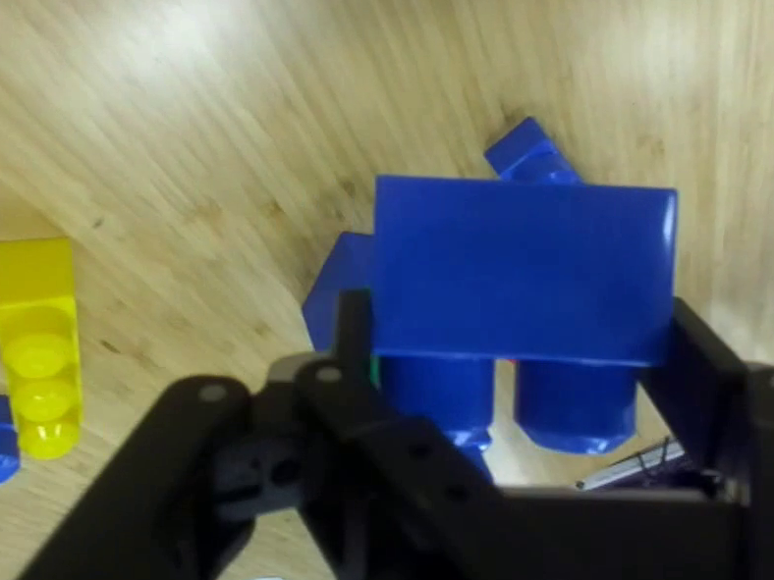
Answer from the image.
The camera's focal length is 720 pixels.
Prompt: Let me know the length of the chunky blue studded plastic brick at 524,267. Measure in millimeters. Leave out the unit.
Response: 62

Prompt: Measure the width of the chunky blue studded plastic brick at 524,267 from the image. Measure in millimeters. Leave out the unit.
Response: 36

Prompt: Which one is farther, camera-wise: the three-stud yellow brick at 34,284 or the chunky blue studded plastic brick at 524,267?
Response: three-stud yellow brick

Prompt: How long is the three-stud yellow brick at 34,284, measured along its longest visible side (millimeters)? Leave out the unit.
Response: 103

